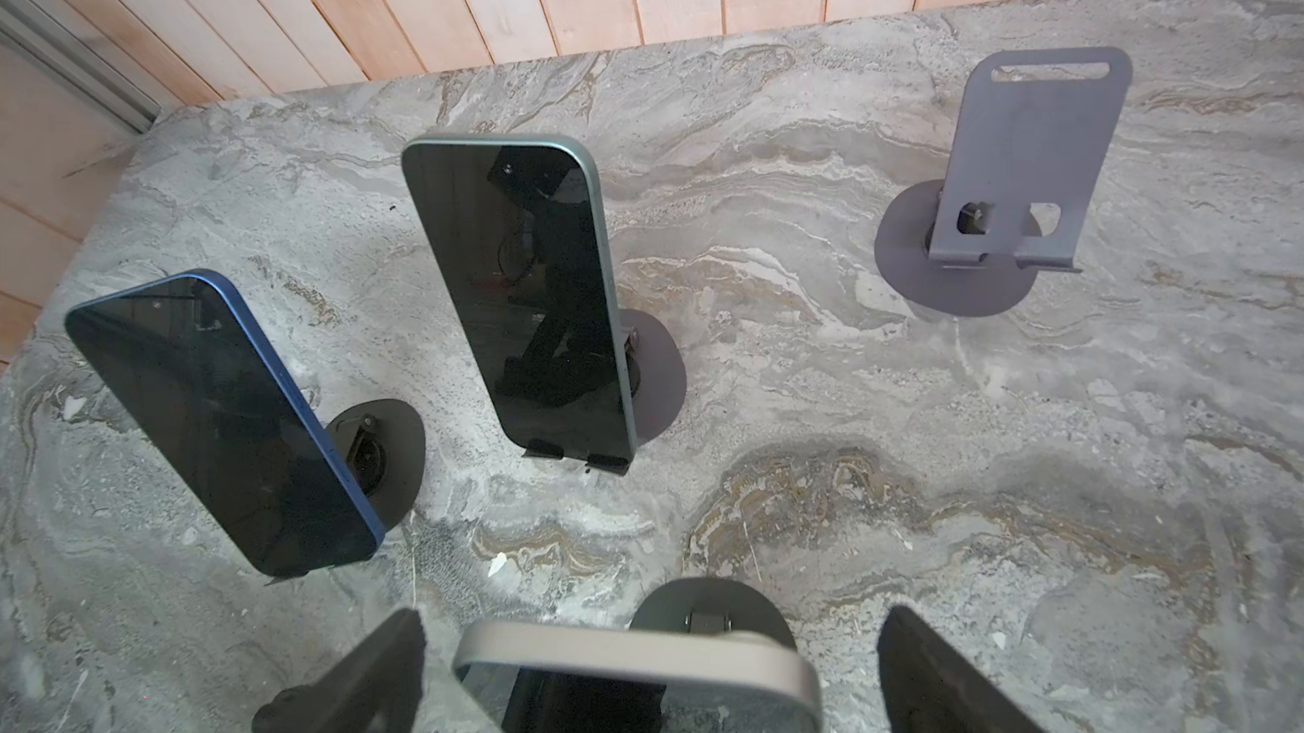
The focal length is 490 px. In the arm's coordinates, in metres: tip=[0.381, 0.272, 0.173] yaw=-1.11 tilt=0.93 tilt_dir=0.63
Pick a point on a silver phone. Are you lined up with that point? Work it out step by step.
Silver phone: at (635, 664)
Spot straight below the gripper: (658, 637)
Gap right in the image ≈ -0.002 m
Gap up in the image ≈ -0.004 m
Image right, in the arm's axes = (cos(yaw), sin(yaw)) = (cos(-1.11), sin(-1.11)) = (0.445, -0.896)
Image up, in the arm's axes = (-sin(yaw), cos(yaw)) = (0.896, 0.445)
Move = gap right * image right + gap up * image up = -0.002 * (0.445, -0.896) + (-0.004) * (0.896, 0.445) = (-0.004, 0.000) m
Target = tip + move = (0.381, 0.272) + (-0.004, 0.000) = (0.377, 0.272) m
Length of the move = sqrt((-0.004)^2 + 0.000^2) = 0.004 m
Lined up (within 0.02 m)? 0.004 < 0.02, so yes
